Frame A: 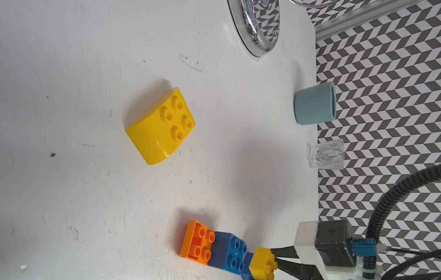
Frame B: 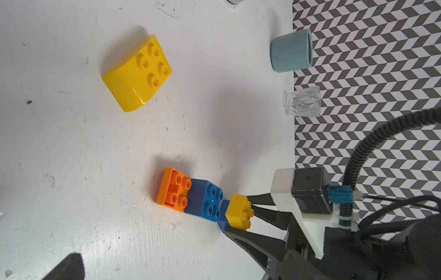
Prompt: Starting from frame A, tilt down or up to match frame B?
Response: down

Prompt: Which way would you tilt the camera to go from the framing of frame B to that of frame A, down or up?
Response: up

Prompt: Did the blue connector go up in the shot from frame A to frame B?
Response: yes

